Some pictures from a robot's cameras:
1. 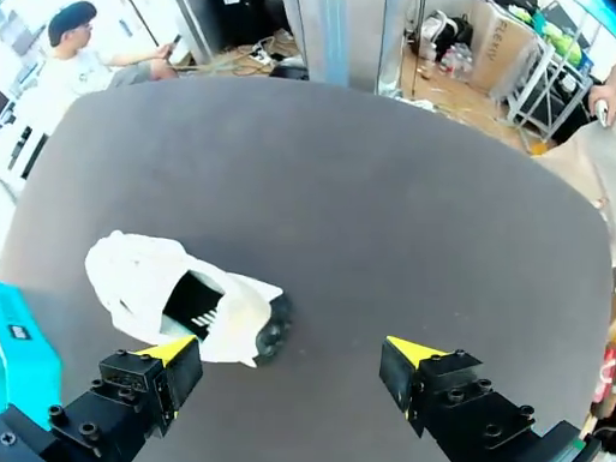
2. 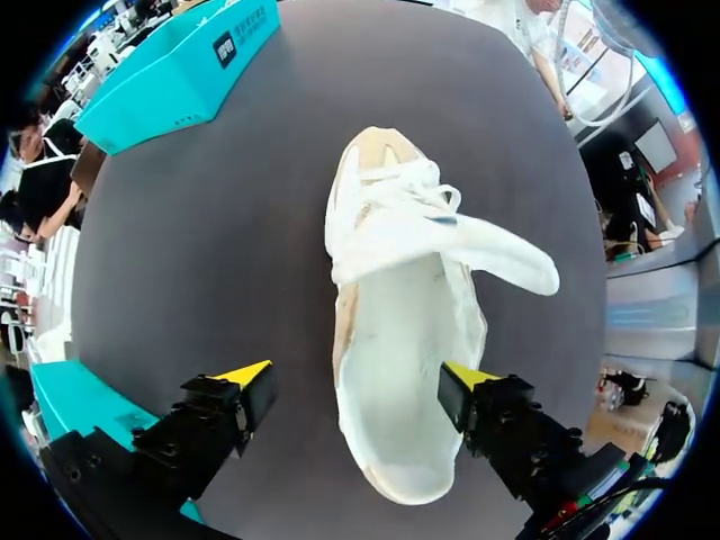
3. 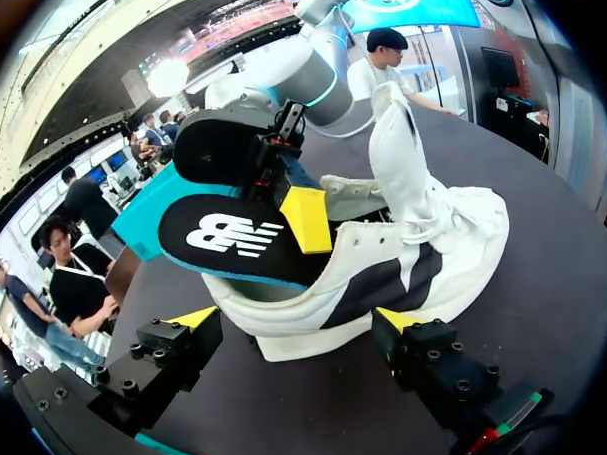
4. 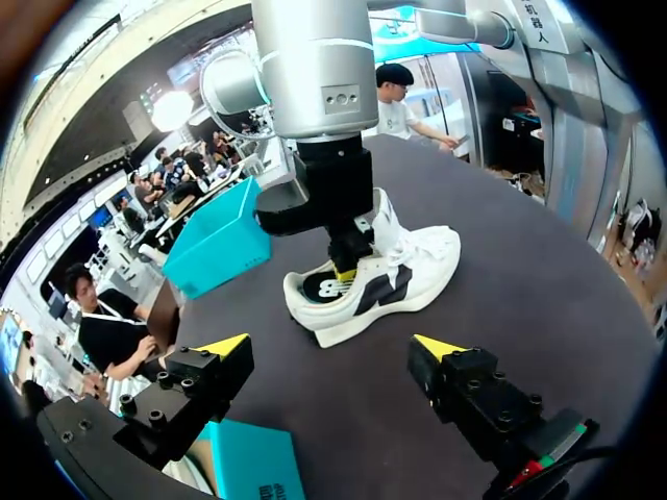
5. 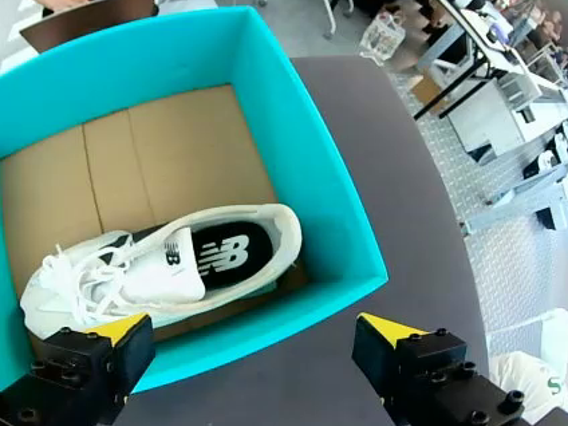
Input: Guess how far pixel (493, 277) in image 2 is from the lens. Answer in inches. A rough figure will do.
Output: Roughly 9 in from the viewpoint.
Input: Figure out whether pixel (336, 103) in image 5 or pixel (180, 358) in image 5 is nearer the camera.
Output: Pixel (180, 358) in image 5, I think.
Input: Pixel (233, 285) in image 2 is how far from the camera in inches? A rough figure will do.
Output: Pixel (233, 285) in image 2 sits about 8 in away.
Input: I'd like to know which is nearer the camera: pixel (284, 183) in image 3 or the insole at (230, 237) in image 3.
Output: The insole at (230, 237) in image 3 is closer.
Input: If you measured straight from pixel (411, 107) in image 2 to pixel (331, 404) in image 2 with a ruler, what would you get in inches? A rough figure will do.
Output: Close to 14 in.
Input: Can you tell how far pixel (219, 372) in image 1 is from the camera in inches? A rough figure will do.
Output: 10 in, roughly.
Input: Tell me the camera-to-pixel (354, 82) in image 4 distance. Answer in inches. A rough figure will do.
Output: 5 in from the camera.
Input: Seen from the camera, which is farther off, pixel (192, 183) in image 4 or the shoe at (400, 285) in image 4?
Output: The farther one is pixel (192, 183) in image 4.
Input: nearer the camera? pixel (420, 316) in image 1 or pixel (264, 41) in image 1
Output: Going with pixel (420, 316) in image 1.
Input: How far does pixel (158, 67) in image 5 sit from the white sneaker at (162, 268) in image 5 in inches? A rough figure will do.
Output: My estimate is 9 in.
